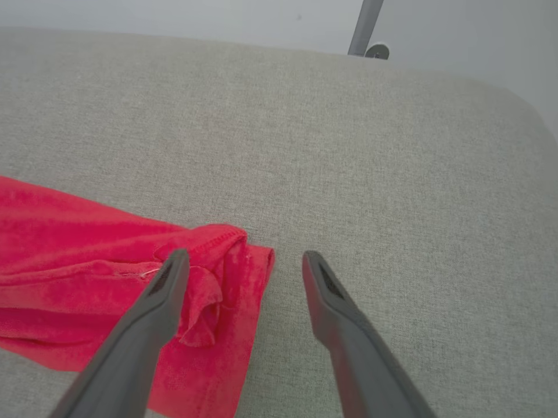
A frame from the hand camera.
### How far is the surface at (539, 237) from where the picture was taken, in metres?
0.252m

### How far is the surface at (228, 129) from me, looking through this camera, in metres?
0.257m

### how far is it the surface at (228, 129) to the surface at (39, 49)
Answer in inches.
10.7in

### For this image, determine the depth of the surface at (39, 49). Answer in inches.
11.9in

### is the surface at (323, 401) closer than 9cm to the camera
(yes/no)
no

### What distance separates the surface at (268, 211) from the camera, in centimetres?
22.1cm

